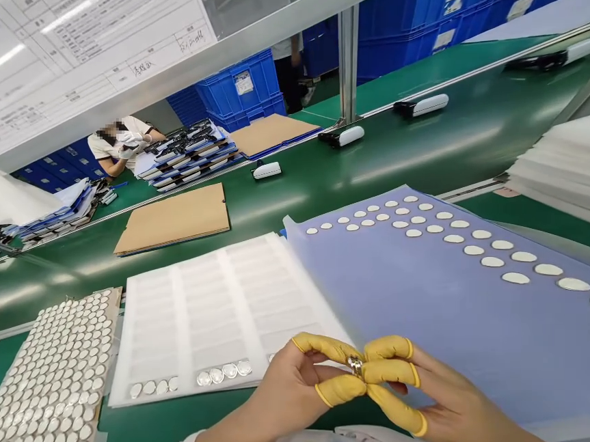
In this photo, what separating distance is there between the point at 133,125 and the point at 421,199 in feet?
4.74

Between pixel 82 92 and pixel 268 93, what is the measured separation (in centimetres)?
142.6

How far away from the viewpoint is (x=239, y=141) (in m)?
1.98

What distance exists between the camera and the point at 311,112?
4.296ft

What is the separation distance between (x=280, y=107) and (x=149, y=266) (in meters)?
1.65

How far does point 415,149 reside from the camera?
111.8 centimetres

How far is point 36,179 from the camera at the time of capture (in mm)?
2485

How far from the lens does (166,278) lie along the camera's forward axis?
0.53 meters

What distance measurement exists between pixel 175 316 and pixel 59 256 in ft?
4.86

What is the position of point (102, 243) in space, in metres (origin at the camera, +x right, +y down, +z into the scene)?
(-1.336, 0.221, 1.179)

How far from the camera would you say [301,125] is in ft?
6.25

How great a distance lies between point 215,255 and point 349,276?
322 millimetres

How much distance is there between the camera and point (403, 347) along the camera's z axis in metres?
0.25

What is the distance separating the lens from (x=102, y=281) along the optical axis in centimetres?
119.6

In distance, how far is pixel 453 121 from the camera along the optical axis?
3.754 feet

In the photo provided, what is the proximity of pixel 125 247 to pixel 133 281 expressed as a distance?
0.25 meters

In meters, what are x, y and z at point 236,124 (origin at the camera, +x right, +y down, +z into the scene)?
(-0.355, -0.816, 1.330)

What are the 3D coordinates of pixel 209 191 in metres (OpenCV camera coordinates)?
(-0.337, -0.163, 0.829)
